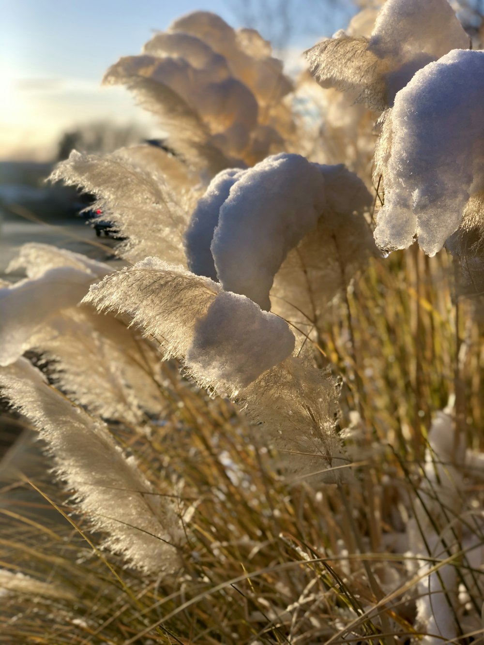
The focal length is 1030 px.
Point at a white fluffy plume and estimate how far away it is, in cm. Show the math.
Position in the image: (197, 322)
Opposite edges: (106, 279), (280, 360)
Apparent size = √((280 − 106)² + (360 − 279)²) = 192 px
Physical size ≈ 19.8 cm
Distance = focal length × physical size / apparent size = 1030 × 19.8 / 192 = 106.2 cm
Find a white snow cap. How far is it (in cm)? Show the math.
Position in the image: (256, 222)
Opposite edges: (211, 274), (308, 162)
Apparent size = √((308 − 211)² + (274 − 162)²) = 148 px
Physical size ≈ 17.7 cm
Distance = focal length × physical size / apparent size = 1030 × 17.7 / 148 = 123.2 cm
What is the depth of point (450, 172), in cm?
100.4
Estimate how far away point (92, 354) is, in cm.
167.1
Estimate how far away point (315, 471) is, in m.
1.223
